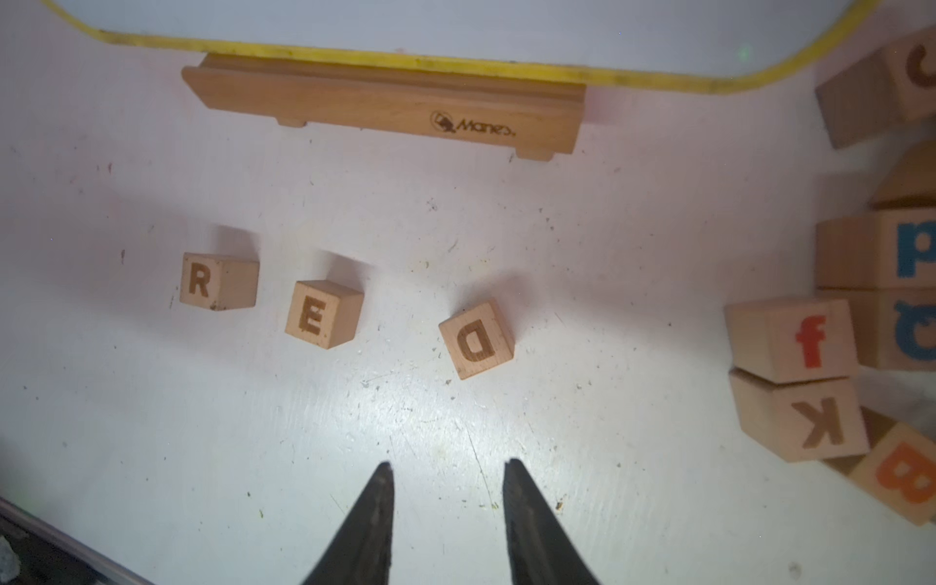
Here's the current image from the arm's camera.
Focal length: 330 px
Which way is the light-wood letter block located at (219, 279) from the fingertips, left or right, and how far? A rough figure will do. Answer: left: 15 centimeters
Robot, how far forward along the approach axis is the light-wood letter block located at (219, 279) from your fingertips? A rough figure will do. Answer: 12 centimeters
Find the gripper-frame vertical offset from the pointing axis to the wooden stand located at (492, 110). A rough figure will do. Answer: up: 9 centimeters
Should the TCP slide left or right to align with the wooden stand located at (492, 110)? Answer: right
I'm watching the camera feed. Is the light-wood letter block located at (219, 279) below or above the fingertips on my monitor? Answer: above
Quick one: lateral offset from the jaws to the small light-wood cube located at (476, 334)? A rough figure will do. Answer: right: 1 centimeter
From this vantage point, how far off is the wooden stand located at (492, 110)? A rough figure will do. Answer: 13 centimeters
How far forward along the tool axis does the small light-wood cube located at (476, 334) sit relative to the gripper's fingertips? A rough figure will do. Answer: 8 centimeters
